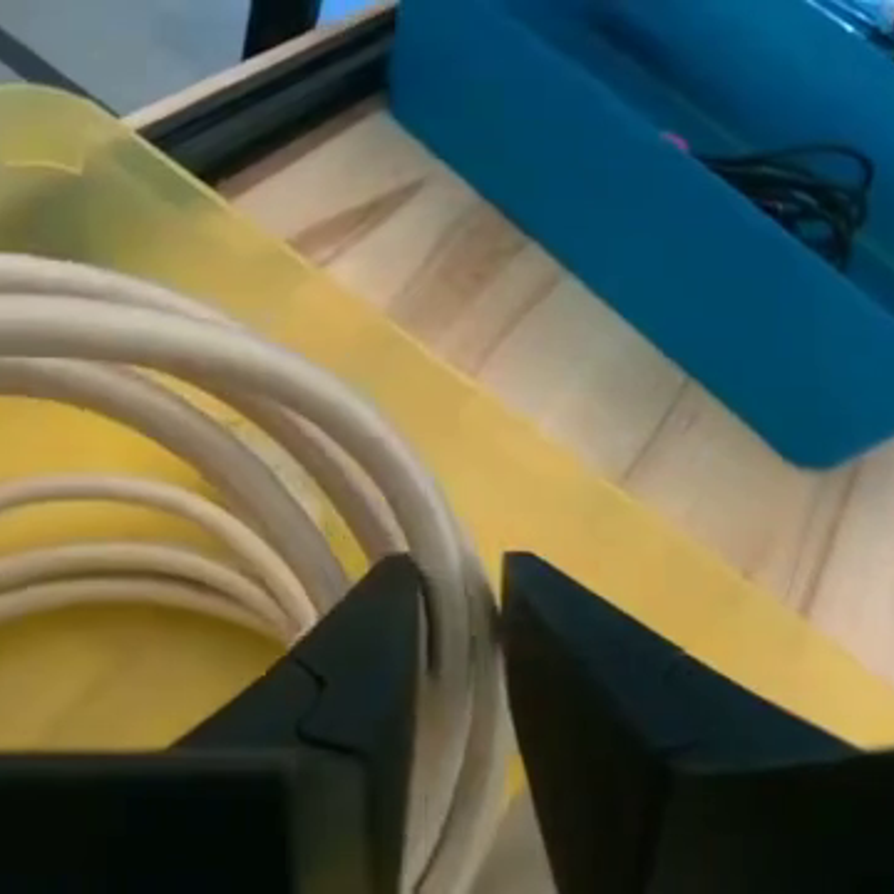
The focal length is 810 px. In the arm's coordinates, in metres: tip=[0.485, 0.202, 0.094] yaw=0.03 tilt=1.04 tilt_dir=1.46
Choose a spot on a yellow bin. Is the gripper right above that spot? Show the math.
Yellow bin: pixel (13, 172)
Spot straight below the gripper: (464, 595)
Offset right in the image ≈ -0.096 m
Offset up in the image ≈ 0.118 m
Image right, in the arm's axes = (cos(yaw), sin(yaw)) = (cos(0.03), sin(0.03)) = (1.000, 0.030)
Image up, in the arm's axes = (-sin(yaw), cos(yaw)) = (-0.030, 1.000)
Move = offset right × image right + offset up × image up = -0.096 × (1.000, 0.030) + 0.118 × (-0.030, 1.000) = (-0.100, 0.115) m
Target = tip + move = (0.485, 0.202) + (-0.100, 0.115) = (0.385, 0.317) m
Distance to move = √((-0.100)² + 0.115²) = 0.152 m
Lined up (within 0.02 m)? 0.152 ≥ 0.02, so no
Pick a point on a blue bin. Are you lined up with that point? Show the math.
Blue bin: pixel (547, 88)
Spot straight below the gripper: (464, 595)
Offset right in the image ≈ 0.052 m
Offset up in the image ≈ 0.218 m
Image right, in the arm's axes = (cos(yaw), sin(yaw)) = (cos(0.03), sin(0.03)) = (1.000, 0.030)
Image up, in the arm's axes = (-sin(yaw), cos(yaw)) = (-0.030, 1.000)
Move = offset right × image right + offset up × image up = 0.052 × (1.000, 0.030) + 0.218 × (-0.030, 1.000) = (0.045, 0.220) m
Target = tip + move = (0.485, 0.202) + (0.045, 0.220) = (0.530, 0.422) m
Distance to move = √(0.045² + 0.220²) = 0.225 m
Lined up (within 0.02 m)? 0.225 ≥ 0.02, so no
